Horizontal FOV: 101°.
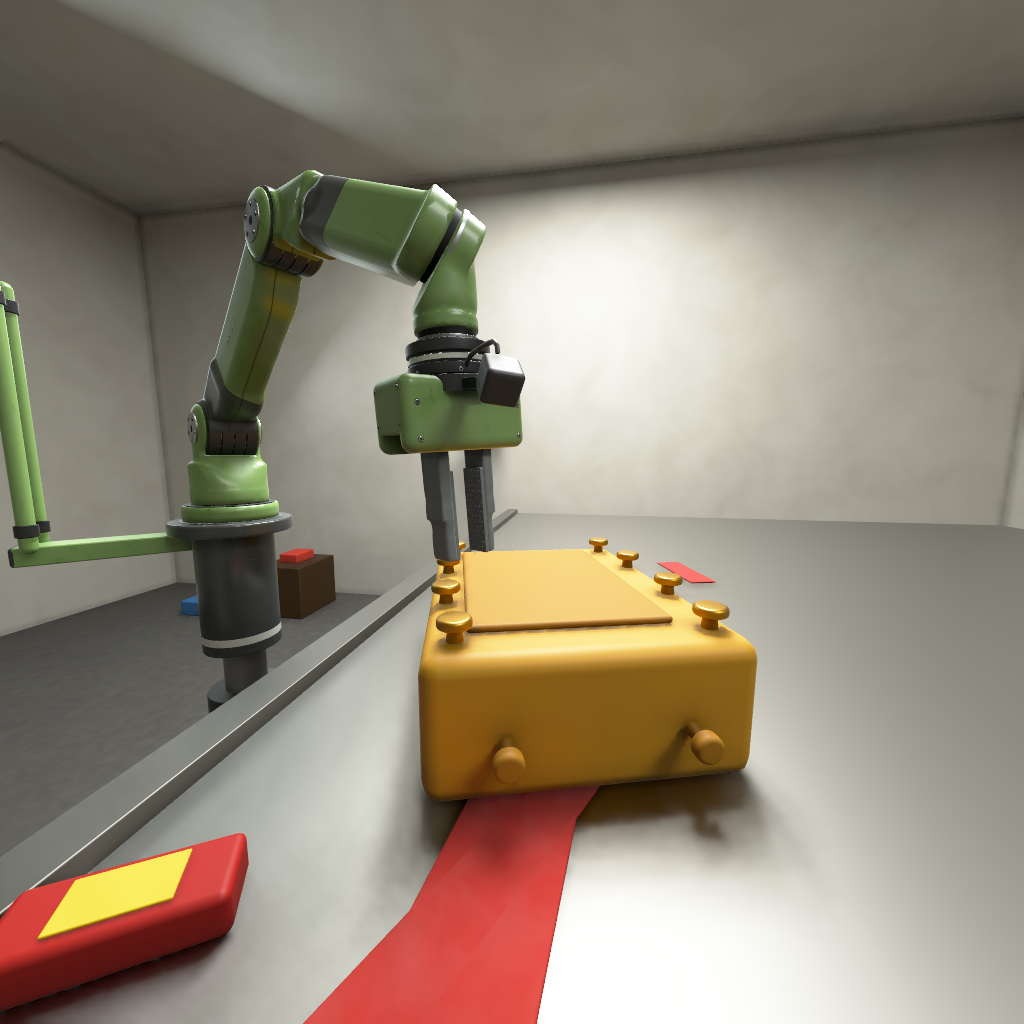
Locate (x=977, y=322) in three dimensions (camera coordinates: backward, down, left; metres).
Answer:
(-2.309, -1.050, -2.580)

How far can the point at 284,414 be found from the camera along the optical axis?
309.3cm

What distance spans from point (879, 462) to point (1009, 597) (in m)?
2.023

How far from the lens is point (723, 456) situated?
2.618 m

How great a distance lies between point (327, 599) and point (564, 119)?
319.5cm

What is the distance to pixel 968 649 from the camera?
63.7cm

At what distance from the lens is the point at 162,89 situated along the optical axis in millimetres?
2019

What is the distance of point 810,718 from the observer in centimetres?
46.7

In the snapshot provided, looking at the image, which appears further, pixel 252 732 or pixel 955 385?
pixel 955 385

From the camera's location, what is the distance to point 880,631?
27.62 inches

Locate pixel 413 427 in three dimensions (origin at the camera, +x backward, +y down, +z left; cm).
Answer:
(-27.5, -5.6, 6.5)

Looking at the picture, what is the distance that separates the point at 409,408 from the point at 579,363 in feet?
8.620

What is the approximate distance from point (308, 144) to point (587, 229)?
5.498ft

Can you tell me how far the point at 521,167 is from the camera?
2.556 metres

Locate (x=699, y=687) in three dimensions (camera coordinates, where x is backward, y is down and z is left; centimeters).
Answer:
(-35.7, 15.1, -16.1)

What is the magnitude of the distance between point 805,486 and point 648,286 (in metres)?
1.564

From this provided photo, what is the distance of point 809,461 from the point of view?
2540 mm

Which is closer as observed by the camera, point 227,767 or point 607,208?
point 227,767

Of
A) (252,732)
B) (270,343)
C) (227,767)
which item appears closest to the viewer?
(227,767)

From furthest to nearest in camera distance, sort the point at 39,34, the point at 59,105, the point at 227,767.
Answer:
the point at 59,105 → the point at 39,34 → the point at 227,767

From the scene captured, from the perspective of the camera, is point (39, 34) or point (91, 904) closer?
point (91, 904)

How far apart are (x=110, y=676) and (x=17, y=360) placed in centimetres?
213.7

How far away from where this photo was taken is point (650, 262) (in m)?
2.547
